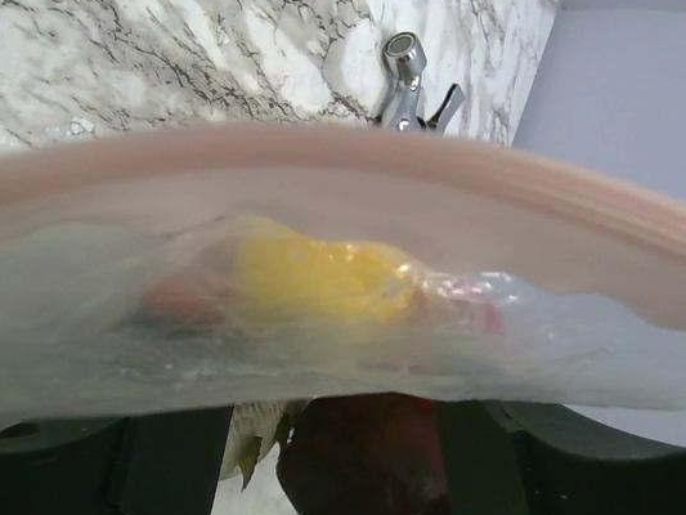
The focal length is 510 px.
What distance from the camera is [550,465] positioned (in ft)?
0.192

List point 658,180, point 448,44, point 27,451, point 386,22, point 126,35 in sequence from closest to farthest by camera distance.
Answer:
point 27,451 → point 126,35 → point 386,22 → point 448,44 → point 658,180

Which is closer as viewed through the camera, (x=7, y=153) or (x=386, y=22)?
(x=7, y=153)

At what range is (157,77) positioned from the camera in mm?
179

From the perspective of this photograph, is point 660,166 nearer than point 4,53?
No

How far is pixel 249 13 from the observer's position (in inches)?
8.20

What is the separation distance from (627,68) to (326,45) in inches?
22.57

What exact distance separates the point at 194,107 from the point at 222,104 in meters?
0.014

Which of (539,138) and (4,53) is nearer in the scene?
(4,53)

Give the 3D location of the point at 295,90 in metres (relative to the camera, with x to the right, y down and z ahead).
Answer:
(-0.023, -0.080, 0.246)

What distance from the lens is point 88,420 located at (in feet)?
0.265

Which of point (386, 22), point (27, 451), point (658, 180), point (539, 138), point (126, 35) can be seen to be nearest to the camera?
point (27, 451)

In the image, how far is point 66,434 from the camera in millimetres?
71

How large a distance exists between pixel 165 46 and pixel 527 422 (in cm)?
16.8

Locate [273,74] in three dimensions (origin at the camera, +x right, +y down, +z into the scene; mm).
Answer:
(-31, -82, 230)

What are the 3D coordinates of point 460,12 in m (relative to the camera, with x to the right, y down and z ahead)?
(0.091, -0.191, 0.398)

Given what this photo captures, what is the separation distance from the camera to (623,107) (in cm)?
65.0

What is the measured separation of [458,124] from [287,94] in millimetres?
262

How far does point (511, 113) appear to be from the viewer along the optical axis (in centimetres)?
62.0

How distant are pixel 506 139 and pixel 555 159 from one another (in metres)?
0.085

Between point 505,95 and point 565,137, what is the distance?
0.149m

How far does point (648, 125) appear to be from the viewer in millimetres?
633

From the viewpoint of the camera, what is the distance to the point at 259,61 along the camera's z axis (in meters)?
0.220
